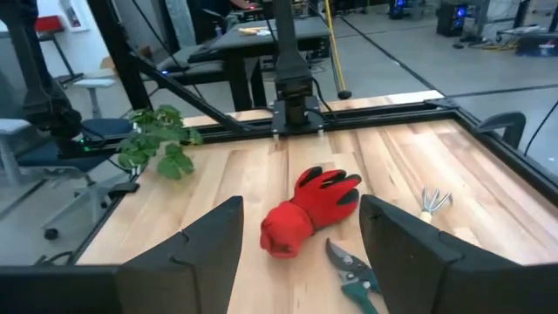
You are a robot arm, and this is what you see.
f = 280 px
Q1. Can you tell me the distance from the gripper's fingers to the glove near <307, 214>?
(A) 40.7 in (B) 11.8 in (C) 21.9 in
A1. B

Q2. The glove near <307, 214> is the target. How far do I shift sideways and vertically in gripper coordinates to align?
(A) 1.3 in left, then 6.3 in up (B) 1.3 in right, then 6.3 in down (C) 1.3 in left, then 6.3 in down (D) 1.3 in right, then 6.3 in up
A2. B

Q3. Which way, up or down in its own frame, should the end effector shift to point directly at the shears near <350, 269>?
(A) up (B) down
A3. B

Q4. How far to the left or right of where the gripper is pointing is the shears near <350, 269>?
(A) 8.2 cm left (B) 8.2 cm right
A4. B

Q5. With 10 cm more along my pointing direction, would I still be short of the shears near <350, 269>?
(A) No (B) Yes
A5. B

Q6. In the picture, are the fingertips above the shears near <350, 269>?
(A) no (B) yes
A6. B

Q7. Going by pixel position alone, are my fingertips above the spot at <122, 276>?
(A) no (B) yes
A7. B

